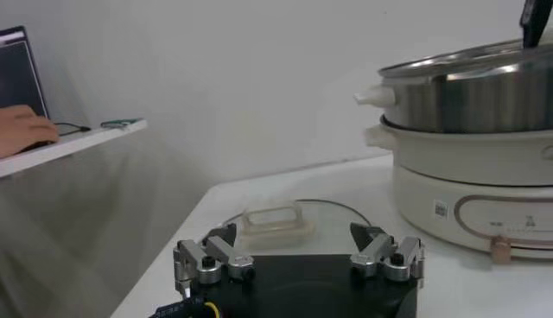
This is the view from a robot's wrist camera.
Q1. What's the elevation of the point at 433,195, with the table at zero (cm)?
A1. 7.1 cm

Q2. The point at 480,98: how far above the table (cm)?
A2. 18.6 cm

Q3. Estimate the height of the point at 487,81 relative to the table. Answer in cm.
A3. 20.2 cm

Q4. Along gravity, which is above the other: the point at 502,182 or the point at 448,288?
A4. The point at 502,182

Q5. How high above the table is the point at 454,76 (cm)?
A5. 20.9 cm

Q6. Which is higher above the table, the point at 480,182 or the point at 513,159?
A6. The point at 513,159

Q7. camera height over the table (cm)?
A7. 24.6 cm

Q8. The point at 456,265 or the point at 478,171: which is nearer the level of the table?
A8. The point at 456,265

